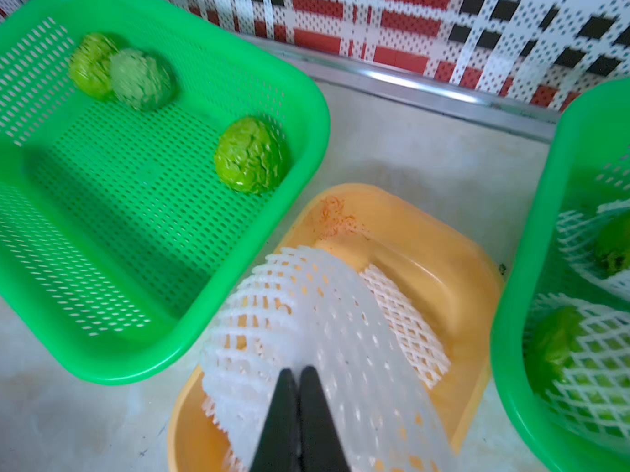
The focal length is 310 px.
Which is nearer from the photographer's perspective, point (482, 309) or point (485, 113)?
point (482, 309)

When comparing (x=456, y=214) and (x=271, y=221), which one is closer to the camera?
(x=271, y=221)

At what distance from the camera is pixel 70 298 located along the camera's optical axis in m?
0.229

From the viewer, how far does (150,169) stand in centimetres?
33.6

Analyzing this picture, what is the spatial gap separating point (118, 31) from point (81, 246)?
23.8 cm

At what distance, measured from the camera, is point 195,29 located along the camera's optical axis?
0.271 meters

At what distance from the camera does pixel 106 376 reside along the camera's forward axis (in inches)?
7.49

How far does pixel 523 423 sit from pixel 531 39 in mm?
339

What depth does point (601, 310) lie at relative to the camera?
0.217 metres

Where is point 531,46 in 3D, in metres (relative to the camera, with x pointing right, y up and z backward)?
(0.227, 0.187, -0.333)

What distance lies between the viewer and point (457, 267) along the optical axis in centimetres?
25.8

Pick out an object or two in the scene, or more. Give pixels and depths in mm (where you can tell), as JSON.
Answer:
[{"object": "yellow tray", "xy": [419, 227], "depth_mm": 255}, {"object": "white foam net", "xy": [322, 316]}, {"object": "green basket", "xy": [104, 375], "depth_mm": 191}]

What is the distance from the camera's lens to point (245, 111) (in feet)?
1.036

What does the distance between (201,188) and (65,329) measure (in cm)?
17.3

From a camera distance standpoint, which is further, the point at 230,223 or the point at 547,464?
the point at 230,223

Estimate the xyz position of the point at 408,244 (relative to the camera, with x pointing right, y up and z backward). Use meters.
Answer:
(0.082, -0.006, -0.281)

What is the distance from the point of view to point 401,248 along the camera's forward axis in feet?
0.959

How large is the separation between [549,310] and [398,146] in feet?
0.626
